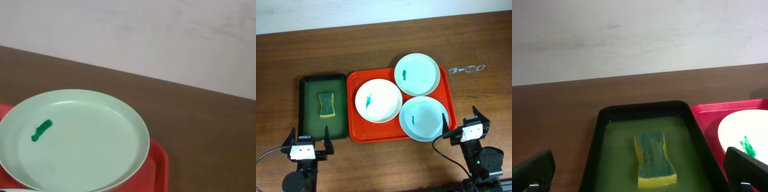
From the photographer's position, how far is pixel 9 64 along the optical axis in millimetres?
570

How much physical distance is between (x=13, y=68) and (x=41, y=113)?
0.686ft

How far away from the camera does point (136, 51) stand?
1.993 ft

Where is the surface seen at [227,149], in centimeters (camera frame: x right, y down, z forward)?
(15.7, 8.5, 42.5)

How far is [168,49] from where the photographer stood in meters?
0.59

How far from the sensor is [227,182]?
0.36m

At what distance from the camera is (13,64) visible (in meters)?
0.57

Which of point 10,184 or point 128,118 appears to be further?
point 128,118

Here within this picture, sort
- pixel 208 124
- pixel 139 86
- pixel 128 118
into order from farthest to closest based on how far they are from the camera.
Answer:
pixel 139 86 > pixel 208 124 > pixel 128 118

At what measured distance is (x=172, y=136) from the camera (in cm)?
43.5

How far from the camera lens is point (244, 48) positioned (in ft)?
1.87

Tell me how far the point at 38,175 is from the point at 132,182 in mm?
109

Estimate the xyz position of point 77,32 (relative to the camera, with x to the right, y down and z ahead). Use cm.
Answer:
(-10.8, -13.7, 60.9)

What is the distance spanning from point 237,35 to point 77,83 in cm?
33.7

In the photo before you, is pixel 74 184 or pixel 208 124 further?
pixel 208 124

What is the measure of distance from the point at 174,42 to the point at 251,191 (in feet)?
1.12

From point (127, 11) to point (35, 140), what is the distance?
13.28 inches

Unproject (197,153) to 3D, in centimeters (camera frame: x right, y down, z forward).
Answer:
(10.5, 8.6, 40.7)

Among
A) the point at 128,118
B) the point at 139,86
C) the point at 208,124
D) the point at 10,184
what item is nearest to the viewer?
the point at 10,184

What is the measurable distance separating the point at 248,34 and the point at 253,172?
0.30 meters

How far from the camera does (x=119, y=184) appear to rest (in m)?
0.30

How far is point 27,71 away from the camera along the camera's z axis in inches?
21.88

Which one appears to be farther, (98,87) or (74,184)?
(98,87)
